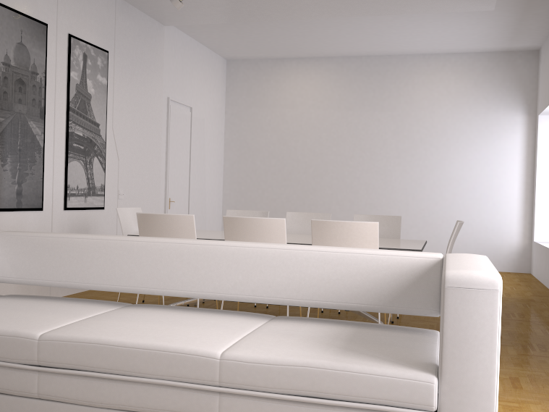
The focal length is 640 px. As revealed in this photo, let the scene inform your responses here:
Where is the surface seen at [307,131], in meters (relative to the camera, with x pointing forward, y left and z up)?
(11.09, -0.57, 1.29)

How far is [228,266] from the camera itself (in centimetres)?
294

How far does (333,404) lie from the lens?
2.16m

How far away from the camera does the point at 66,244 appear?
3173 millimetres

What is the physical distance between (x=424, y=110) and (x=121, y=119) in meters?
5.27

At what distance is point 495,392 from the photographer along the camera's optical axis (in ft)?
6.72

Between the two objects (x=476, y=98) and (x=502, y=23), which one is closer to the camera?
(x=502, y=23)

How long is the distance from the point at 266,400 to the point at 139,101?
6.28 meters

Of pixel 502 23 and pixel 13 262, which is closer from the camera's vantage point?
pixel 13 262

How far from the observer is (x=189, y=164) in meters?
9.91

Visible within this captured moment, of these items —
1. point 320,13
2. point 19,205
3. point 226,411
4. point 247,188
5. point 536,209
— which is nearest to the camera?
point 226,411

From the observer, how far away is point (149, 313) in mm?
2899

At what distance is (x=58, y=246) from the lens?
318cm

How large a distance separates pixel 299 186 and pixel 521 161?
3.60 metres

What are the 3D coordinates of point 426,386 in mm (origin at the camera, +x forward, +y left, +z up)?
(2089, -493, -585)

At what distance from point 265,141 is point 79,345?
9.04 meters

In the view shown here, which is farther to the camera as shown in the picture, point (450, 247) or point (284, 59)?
point (284, 59)

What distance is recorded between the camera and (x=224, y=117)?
11474mm

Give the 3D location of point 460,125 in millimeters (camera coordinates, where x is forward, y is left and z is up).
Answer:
(10436, -3007, 1299)

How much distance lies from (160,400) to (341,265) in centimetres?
96

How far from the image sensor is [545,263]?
28.7 feet

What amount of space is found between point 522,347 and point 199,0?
509 cm

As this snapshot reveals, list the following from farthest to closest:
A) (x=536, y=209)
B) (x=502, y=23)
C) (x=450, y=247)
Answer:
(x=536, y=209) → (x=502, y=23) → (x=450, y=247)
